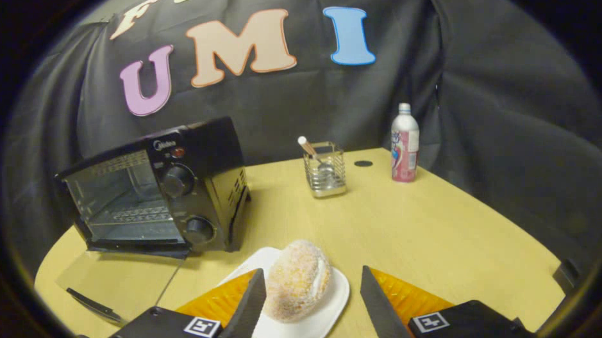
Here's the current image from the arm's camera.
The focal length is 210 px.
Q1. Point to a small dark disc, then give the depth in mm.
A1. 363,163, 584 mm

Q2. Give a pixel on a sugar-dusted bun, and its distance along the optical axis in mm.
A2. 297,279, 165 mm

